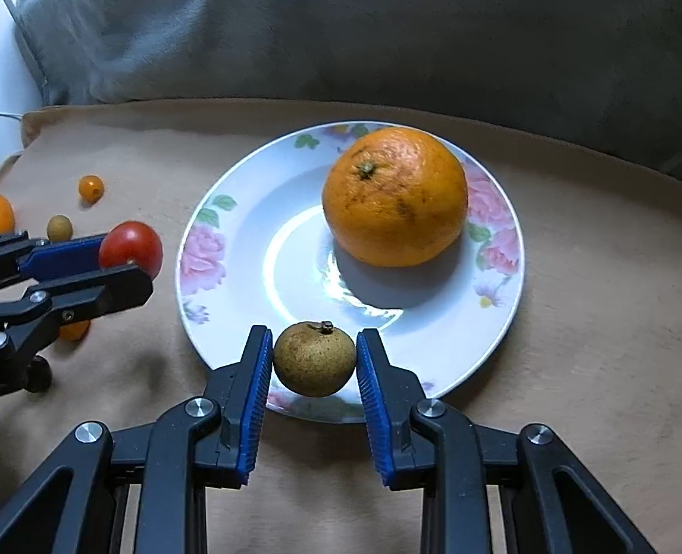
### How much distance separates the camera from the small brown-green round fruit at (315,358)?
Approx. 112 mm

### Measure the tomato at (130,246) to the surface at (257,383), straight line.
Approx. 89 mm

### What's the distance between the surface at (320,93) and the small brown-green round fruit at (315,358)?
Approx. 209 mm

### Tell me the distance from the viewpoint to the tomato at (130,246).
Approx. 135 mm

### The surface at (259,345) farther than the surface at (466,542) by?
Approx. 61 mm

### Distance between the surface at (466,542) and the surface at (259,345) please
Approx. 79 mm

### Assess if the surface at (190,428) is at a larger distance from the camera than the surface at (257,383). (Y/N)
N

